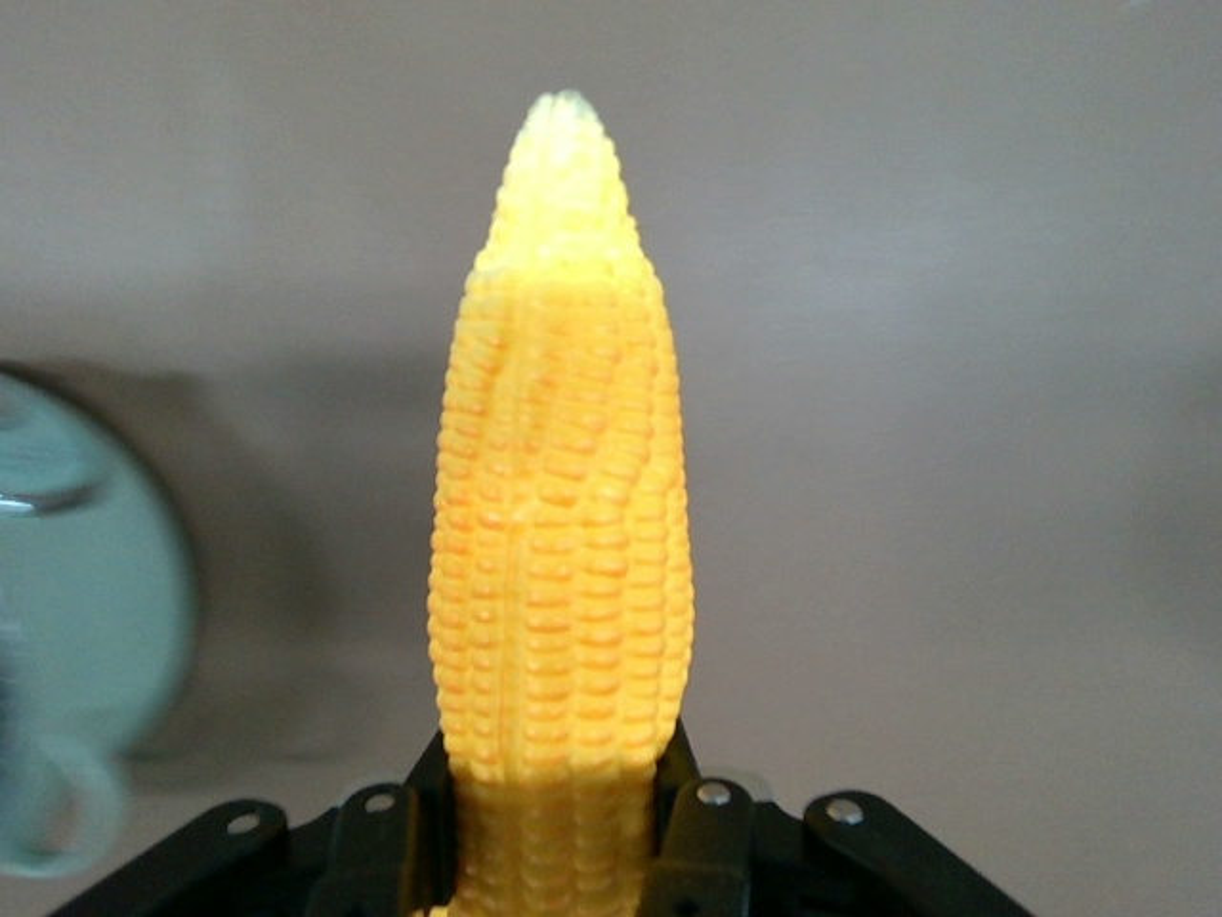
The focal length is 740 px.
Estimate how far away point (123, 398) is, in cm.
40.1
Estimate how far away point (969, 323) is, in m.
0.385
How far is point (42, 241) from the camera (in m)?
0.385
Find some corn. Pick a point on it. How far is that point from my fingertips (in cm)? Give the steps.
Where the fingertips would meet: pixel (567, 730), depth: about 16.4 cm
Corn: pixel (562, 558), depth: about 12.0 cm
Ahead = object depth - fingertip depth = 12.0 - 16.4 = -4.4 cm
Right of the fingertips: about 0.2 cm
Down from the fingertips: about -4.4 cm
Distance = sqrt(ahead^2 + right^2 + down^2) = sqrt((-4.4)^2 + 0.2^2 + (-4.4)^2) = 6.2 cm
